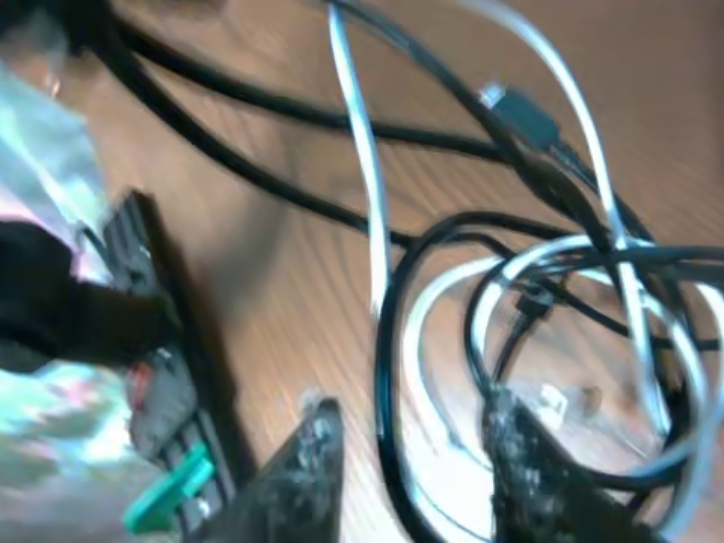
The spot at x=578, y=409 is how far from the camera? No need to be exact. 9 inches.
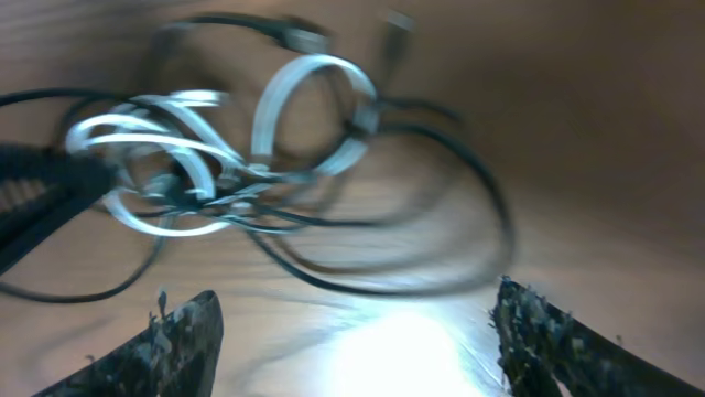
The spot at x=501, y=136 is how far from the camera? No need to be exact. 7 inches.
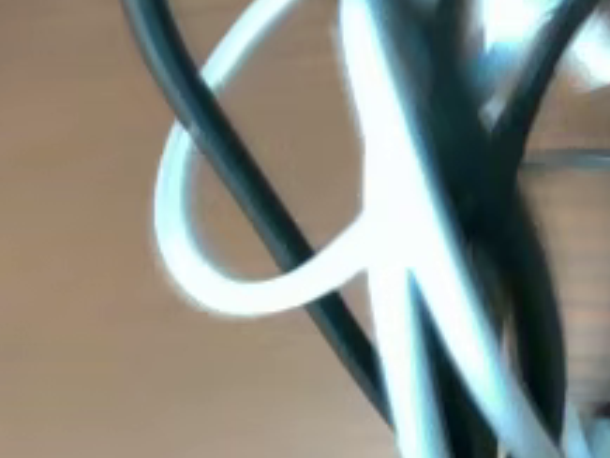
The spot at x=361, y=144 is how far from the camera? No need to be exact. 8 inches.
